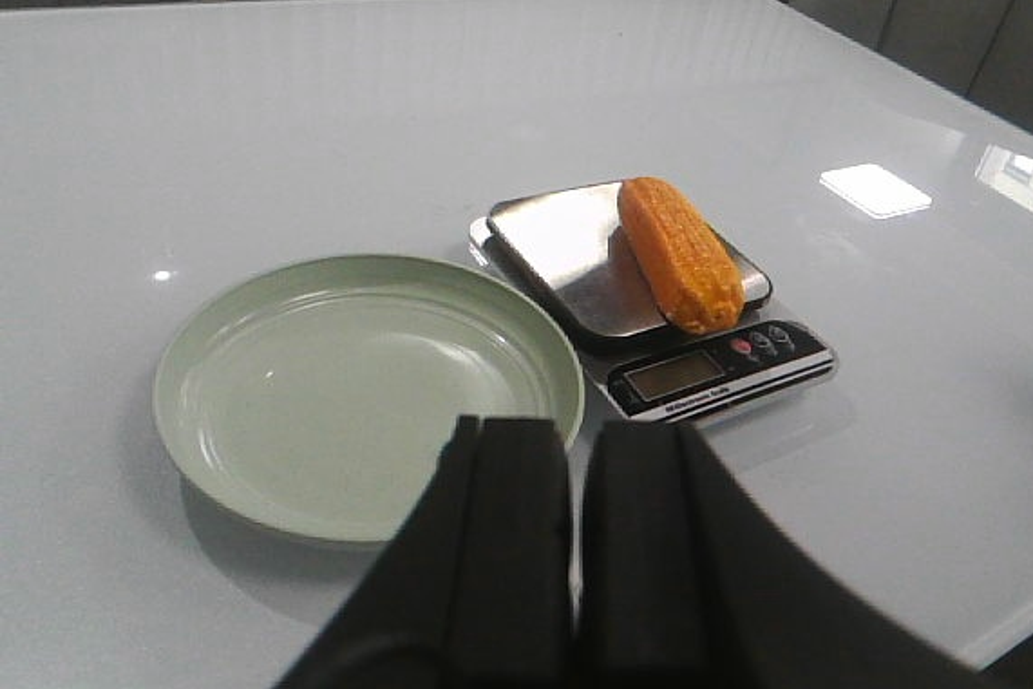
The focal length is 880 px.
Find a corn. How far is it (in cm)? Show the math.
Pixel: (690, 270)
Endpoints: (643, 270), (715, 236)
Apparent span = sqrt((715 - 643)**2 + (270 - 236)**2) = 80 px
Physical span ~ 4.5 cm
Distance = focal length * physical span / apparent span = 880 * 4.5 / 80 = 49.5 cm
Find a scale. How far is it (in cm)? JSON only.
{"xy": [556, 243], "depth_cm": 52.9}
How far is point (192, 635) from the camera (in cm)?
34.0
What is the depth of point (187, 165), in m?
0.609
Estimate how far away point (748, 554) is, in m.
0.082
